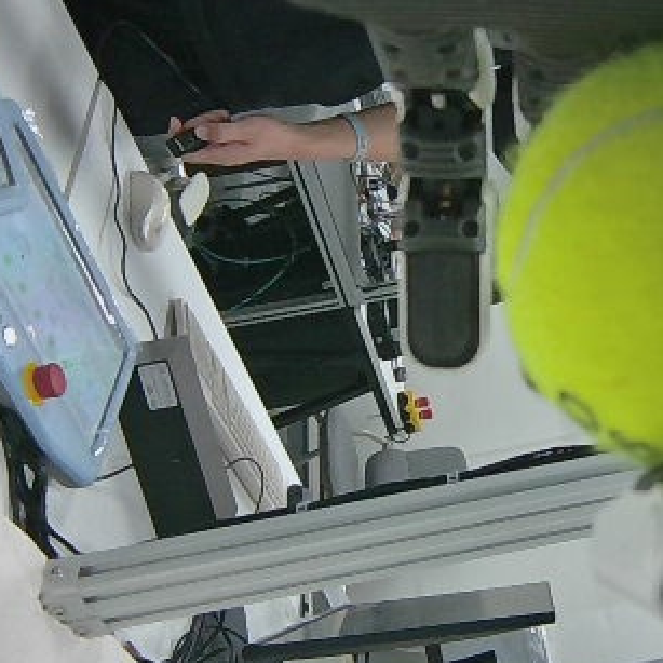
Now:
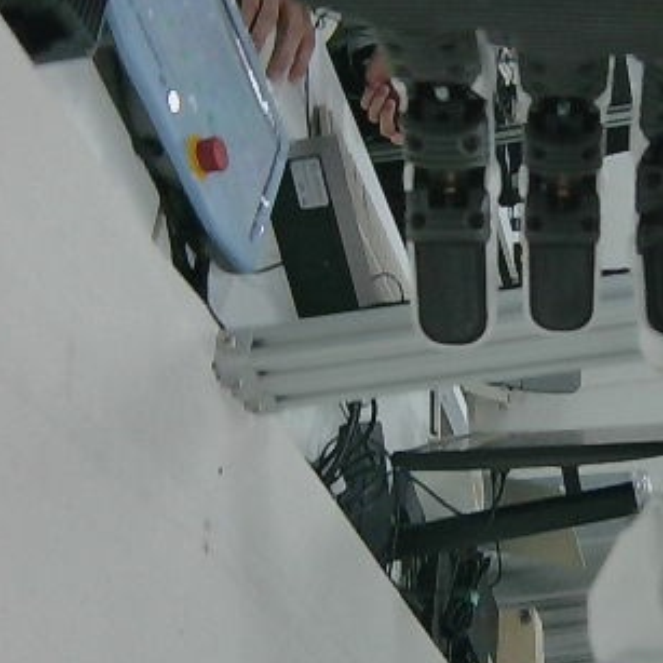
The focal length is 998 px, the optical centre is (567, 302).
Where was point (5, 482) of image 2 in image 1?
out of view
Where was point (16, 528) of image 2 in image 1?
out of view
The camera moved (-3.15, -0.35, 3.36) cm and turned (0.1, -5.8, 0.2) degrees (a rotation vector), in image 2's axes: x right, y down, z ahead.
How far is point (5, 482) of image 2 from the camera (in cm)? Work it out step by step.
In image 1: out of view, so can't triangulate
Depth ≈ 49.4 cm
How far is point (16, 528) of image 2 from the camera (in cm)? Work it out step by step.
In image 1: out of view, so can't triangulate
Depth ≈ 49.6 cm
